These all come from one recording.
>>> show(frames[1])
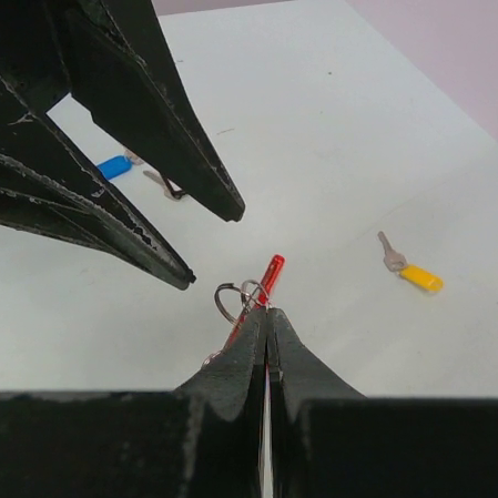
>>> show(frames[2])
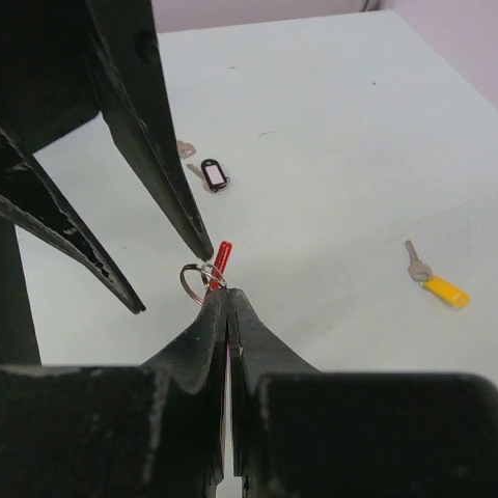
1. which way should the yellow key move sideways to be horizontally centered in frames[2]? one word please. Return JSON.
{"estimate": "left"}
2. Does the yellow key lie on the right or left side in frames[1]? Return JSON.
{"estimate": "right"}
